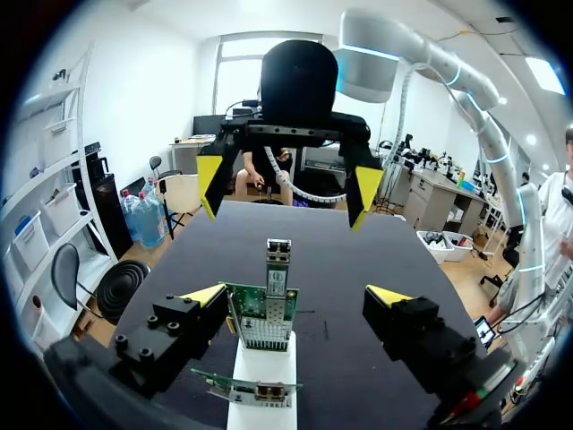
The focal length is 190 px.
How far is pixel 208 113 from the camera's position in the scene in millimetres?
2568

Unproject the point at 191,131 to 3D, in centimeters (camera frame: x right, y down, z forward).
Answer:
(-174.8, -147.6, 256.9)

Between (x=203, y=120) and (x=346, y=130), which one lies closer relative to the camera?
(x=346, y=130)

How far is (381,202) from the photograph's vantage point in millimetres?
2507

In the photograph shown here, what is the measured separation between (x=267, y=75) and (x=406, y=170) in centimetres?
228.5

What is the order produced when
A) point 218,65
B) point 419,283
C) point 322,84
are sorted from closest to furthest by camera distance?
point 322,84
point 419,283
point 218,65

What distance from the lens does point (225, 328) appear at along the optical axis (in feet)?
0.767

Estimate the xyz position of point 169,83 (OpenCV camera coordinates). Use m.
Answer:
(-1.735, -1.870, 1.650)

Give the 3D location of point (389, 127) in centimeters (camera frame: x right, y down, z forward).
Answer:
(149.2, -145.3, 247.4)

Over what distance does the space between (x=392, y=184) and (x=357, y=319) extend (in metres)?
2.394

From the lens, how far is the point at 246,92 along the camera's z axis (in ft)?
8.055

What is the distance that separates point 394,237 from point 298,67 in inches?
19.77

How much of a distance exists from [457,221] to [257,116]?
2.366m

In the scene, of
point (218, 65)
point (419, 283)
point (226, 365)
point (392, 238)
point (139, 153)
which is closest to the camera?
point (226, 365)

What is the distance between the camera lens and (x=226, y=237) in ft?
1.405

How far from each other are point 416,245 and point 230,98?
322.6 cm

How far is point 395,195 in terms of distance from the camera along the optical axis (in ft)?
7.161

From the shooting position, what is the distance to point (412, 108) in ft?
7.025

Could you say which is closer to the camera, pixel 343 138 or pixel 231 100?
pixel 343 138

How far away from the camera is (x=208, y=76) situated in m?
2.228

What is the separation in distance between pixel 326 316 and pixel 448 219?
2.119 meters

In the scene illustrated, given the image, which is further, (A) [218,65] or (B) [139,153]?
(A) [218,65]

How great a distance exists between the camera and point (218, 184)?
127mm
